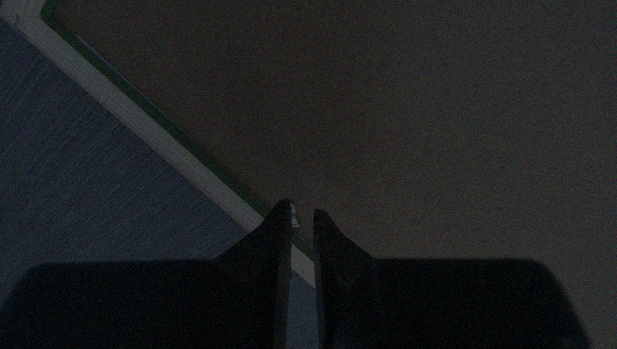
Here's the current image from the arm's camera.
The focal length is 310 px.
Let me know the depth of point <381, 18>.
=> I'd estimate 0.131 metres.
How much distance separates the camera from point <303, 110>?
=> I'd say 0.153 metres.
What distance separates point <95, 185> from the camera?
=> The depth is 0.208 metres.
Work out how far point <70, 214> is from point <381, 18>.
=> My estimate is 0.242 metres.
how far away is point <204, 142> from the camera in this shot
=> 0.169 metres from the camera.
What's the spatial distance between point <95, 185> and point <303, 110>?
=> Somewhere around 0.155 metres.
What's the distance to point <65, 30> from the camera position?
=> Estimated at 0.151 metres.
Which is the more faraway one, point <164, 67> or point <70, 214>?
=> Point <70, 214> is deeper.
